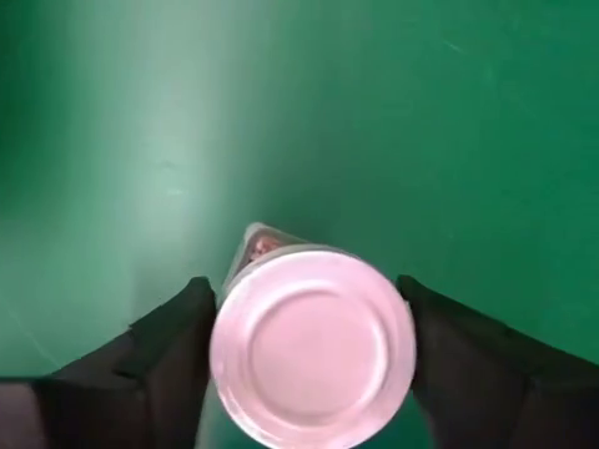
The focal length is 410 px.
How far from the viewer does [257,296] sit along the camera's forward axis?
8.2 cm

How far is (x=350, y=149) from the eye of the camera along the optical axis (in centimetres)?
19.7

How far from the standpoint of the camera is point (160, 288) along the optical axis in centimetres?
18.6

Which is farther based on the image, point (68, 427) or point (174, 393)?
point (174, 393)

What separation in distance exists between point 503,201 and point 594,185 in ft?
0.160

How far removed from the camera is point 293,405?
8.5cm

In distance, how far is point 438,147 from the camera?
20.3cm

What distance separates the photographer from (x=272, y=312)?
0.273 feet

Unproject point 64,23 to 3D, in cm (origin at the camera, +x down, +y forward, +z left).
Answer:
(-9.2, 17.4, 10.7)

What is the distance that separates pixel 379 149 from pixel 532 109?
0.262 ft

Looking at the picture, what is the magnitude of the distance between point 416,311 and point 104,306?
0.151 metres

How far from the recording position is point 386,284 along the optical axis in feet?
0.284

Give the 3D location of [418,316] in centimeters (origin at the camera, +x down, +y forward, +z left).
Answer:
(2.0, 8.9, -2.5)

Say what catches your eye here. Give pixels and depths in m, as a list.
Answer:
- upright white-topped jar (312, 346): 0.084 m

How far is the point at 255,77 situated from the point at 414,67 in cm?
7.7

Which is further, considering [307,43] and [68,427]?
[307,43]

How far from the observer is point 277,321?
8.3cm

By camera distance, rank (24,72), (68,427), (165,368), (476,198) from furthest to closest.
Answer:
(476,198)
(24,72)
(165,368)
(68,427)
